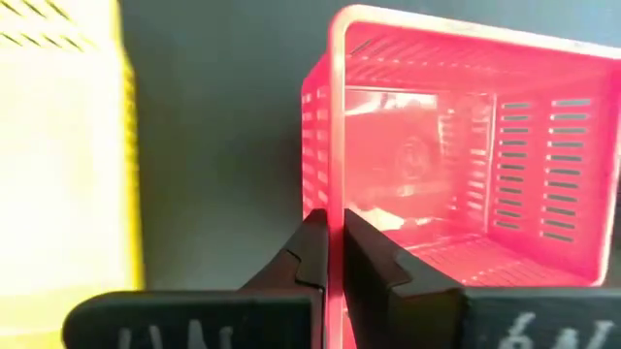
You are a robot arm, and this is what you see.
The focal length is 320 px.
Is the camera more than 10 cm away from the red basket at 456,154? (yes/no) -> Yes.
